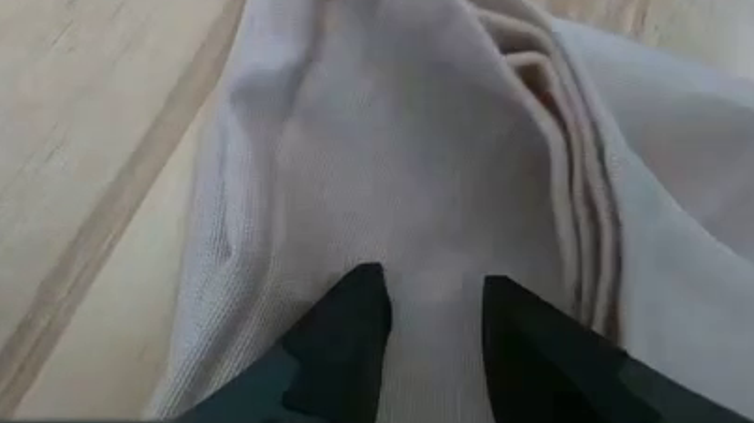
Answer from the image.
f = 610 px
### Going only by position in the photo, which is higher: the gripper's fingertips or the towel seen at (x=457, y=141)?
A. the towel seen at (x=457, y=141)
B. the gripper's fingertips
A

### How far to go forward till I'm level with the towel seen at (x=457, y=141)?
0.014 m

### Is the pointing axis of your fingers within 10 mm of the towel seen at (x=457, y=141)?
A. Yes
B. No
B

